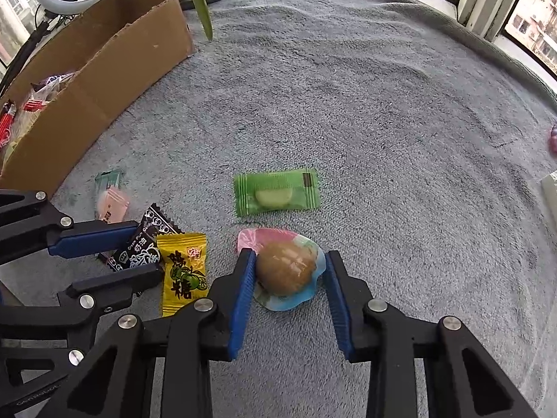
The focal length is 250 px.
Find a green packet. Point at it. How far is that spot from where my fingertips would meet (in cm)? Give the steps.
Where the fingertips would meet: pixel (289, 262), depth: about 12.9 cm
Green packet: pixel (291, 189), depth: about 14.0 cm
Ahead = object depth - fingertip depth = 14.0 - 12.9 = 1.1 cm
Right of the fingertips: about 0.1 cm
Down from the fingertips: about -3.8 cm
Straight-line distance = sqrt(ahead^2 + right^2 + down^2) = sqrt(1.1^2 + 0.1^2 + (-3.8)^2) = 4.0 cm
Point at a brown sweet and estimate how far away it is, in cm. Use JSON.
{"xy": [284, 264], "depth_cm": 10.8}
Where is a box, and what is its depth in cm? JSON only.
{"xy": [130, 38], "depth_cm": 13.1}
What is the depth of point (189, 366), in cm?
5.1
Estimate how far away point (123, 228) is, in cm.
12.1
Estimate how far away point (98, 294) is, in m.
0.087
